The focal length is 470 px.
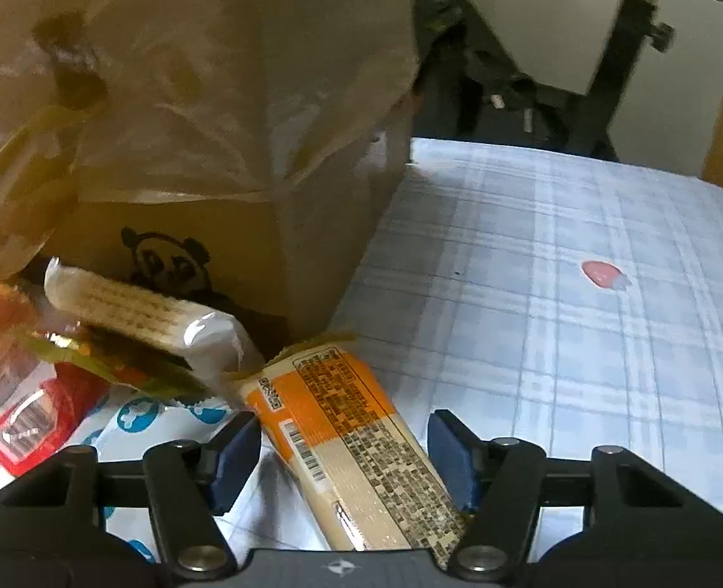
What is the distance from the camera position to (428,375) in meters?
0.197

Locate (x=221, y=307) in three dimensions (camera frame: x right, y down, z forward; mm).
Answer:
(-55, 5, 184)

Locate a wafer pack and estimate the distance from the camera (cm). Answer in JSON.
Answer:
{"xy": [142, 316], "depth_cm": 16.6}

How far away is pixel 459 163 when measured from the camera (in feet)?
1.149

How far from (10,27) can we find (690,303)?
1.129 ft

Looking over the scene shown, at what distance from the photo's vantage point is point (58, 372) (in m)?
0.181

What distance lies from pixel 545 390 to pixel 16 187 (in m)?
0.219

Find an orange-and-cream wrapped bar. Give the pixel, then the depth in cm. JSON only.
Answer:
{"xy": [357, 442], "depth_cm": 12.9}

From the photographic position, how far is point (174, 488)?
0.243 ft

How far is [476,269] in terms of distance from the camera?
0.821 feet

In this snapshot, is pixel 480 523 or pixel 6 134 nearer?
pixel 480 523

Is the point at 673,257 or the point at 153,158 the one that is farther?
the point at 673,257

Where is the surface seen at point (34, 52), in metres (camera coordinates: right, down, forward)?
(-0.115, -0.088, 0.125)

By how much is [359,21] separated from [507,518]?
7.38 inches

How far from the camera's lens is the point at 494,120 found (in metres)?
0.775

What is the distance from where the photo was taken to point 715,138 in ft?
1.238

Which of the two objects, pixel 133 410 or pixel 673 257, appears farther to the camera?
pixel 673 257

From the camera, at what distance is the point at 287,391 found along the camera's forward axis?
0.152 m

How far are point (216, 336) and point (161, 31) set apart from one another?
9.8 cm
